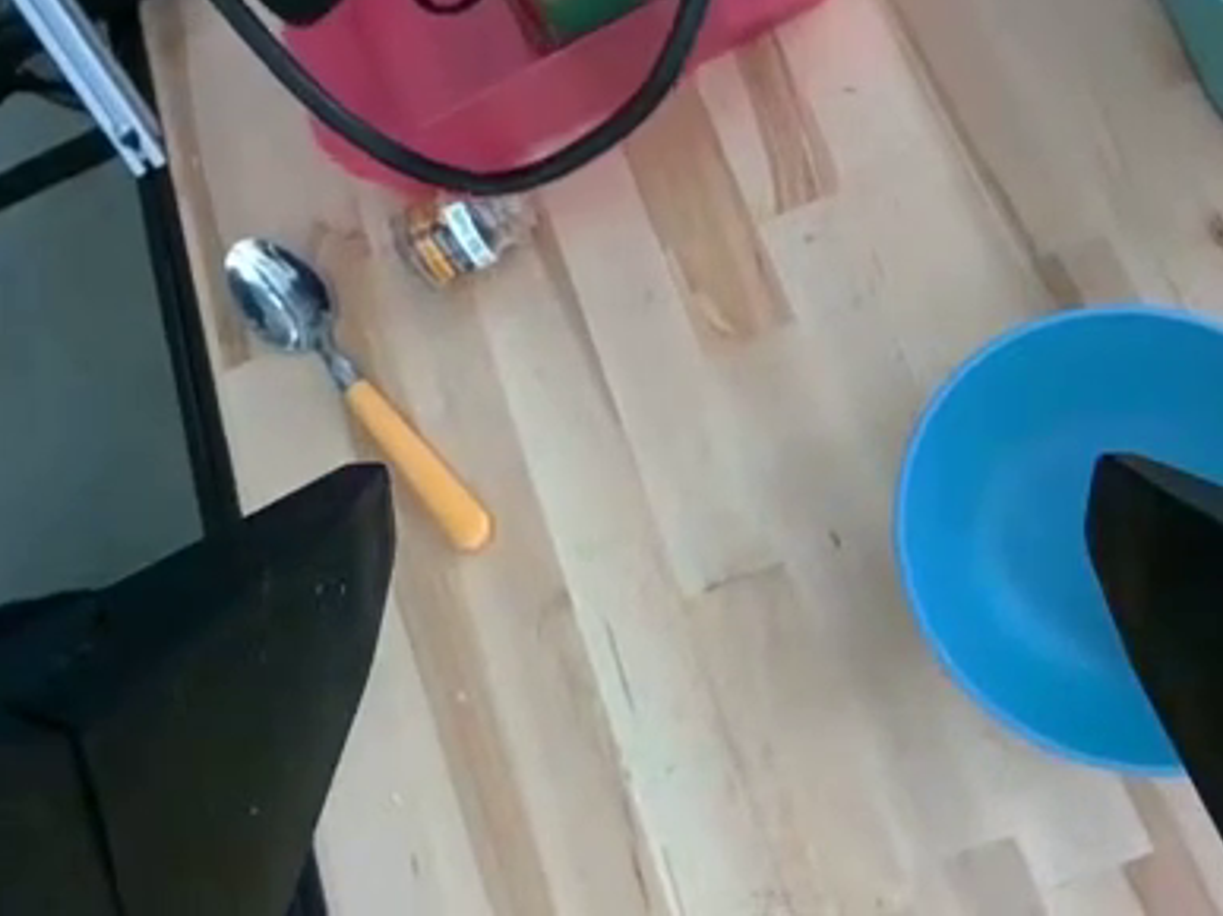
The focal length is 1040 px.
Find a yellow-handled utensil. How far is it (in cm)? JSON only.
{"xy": [282, 298], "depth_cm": 48.7}
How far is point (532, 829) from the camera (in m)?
0.417
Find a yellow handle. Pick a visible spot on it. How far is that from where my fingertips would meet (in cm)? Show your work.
Where the fingertips would meet: pixel (767, 516), depth ~ 10.9 cm
Yellow handle: pixel (437, 488), depth ~ 45.8 cm
Forward = object depth - fingertip depth = 45.8 - 10.9 = 34.9 cm
Right of the fingertips ~ -11.2 cm
Down from the fingertips ~ 4.7 cm
Distance = sqrt(forward**2 + right**2 + down**2) = sqrt(34.9**2 + (-11.2)**2 + 4.7**2) = 37.0 cm
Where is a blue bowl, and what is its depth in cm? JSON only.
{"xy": [1110, 380], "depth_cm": 37.5}
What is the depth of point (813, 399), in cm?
43.7
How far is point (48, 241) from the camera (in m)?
1.611
